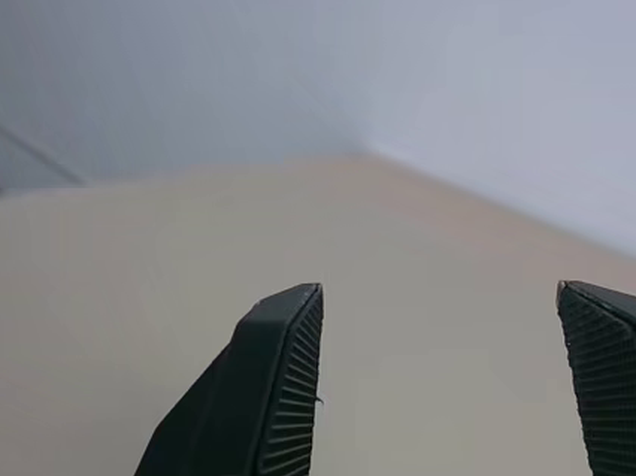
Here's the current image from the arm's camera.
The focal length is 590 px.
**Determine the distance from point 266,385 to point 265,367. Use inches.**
about 0.1 inches

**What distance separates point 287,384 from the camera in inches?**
about 2.8 inches

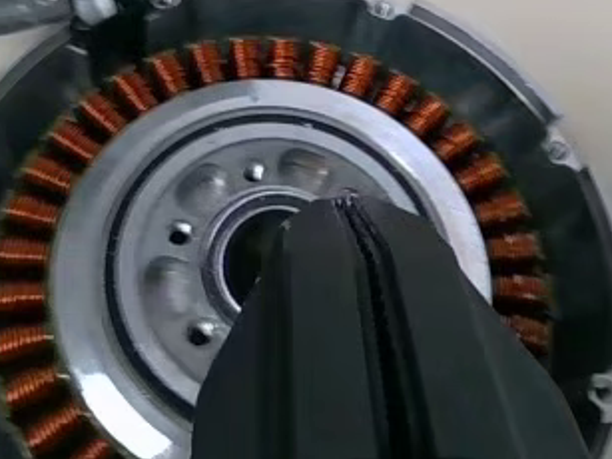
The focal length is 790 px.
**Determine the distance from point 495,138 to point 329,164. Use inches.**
about 1.0 inches

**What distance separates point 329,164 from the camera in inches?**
about 4.5 inches

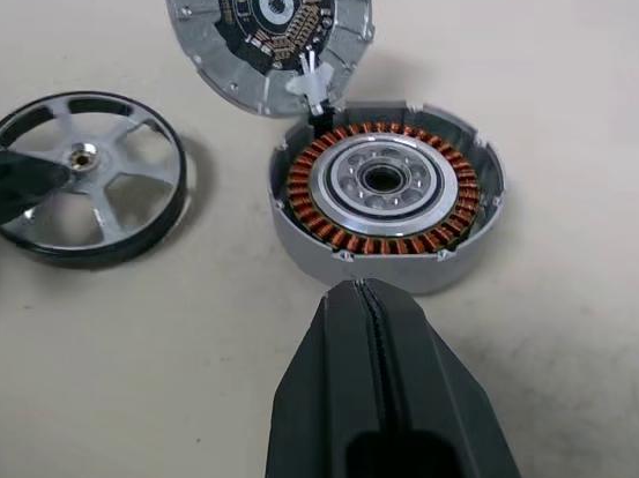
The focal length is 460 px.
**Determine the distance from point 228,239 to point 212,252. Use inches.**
about 0.3 inches

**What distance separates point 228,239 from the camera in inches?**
about 7.5 inches

